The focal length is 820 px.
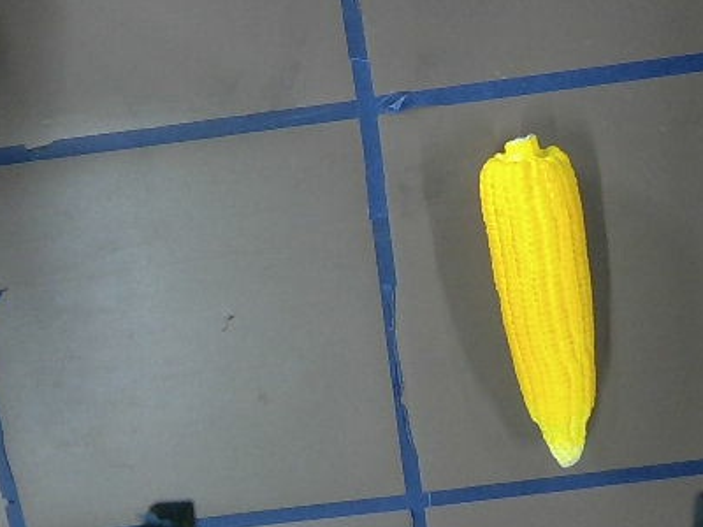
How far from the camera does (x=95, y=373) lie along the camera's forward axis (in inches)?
19.15

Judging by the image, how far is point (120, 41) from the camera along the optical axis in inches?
17.20

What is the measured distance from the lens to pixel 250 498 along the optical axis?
0.50 meters

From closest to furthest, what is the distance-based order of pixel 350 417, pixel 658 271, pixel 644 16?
pixel 644 16 → pixel 658 271 → pixel 350 417

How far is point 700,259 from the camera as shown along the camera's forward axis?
1.493 ft

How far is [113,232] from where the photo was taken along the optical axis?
0.46 m

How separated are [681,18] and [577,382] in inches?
7.94

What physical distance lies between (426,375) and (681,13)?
24.4cm

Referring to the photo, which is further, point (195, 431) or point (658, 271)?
point (195, 431)

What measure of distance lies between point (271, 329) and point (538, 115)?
0.19 metres

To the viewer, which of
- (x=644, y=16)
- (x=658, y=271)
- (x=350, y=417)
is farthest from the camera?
(x=350, y=417)

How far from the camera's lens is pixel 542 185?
40.9 centimetres

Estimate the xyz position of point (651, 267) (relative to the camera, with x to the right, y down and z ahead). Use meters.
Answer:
(0.170, 0.003, 0.457)

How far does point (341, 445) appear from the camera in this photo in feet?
1.61

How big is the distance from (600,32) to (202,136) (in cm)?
22.2

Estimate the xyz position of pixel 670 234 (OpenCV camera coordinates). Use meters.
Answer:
(0.179, -0.016, 0.452)

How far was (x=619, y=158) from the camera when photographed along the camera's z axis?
0.44m

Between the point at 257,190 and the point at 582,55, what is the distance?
0.629 ft

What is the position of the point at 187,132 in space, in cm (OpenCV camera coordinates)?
(-9.0, -7.2, 44.8)

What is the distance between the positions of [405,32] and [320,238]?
0.12 m

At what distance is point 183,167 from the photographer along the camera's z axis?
453 mm

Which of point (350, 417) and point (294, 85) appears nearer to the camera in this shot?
point (294, 85)

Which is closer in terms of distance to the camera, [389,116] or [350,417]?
[389,116]
